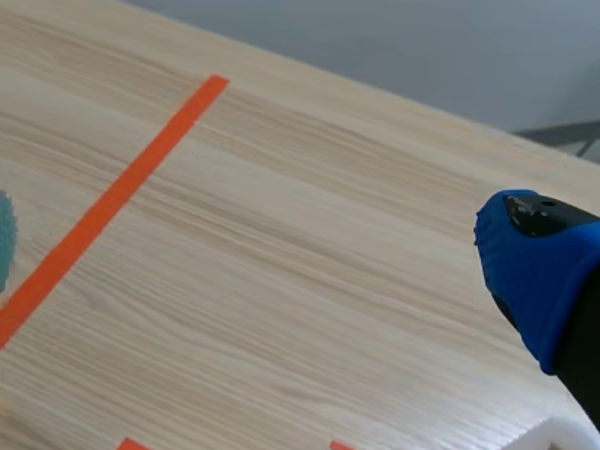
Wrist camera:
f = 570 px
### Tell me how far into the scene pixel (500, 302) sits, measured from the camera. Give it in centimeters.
10.5 centimeters.

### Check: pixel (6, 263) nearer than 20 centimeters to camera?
Yes.

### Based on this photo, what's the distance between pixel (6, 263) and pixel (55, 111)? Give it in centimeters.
41.3 centimeters.

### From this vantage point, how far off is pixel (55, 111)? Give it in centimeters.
47.5 centimeters.

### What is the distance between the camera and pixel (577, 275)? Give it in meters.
0.084 meters.

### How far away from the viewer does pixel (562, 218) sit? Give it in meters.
0.089 meters.

